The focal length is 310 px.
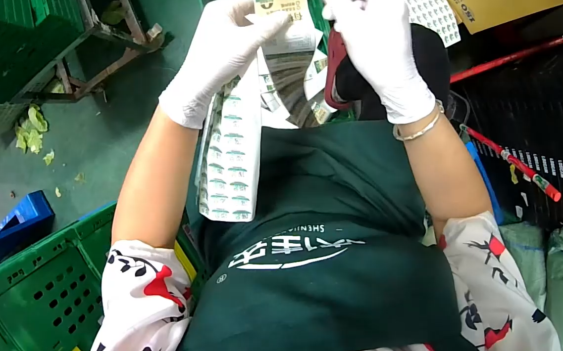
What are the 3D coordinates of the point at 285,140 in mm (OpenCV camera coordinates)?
(7, -59, 512)

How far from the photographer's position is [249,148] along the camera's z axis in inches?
12.89

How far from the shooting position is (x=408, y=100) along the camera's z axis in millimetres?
258

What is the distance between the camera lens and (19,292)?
24.6 centimetres

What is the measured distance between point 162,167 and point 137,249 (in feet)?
0.334

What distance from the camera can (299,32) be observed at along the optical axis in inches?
11.26

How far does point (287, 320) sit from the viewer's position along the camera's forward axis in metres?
0.214

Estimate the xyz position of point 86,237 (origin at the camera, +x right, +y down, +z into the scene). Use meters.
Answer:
(-0.320, 0.110, 0.426)

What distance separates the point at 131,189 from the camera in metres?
0.310

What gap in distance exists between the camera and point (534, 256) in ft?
2.688

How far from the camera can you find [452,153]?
285 mm

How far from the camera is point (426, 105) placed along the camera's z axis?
26.2cm

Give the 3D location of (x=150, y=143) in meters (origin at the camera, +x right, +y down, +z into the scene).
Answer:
(-0.134, -0.032, 0.291)

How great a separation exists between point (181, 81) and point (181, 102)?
0.021 metres
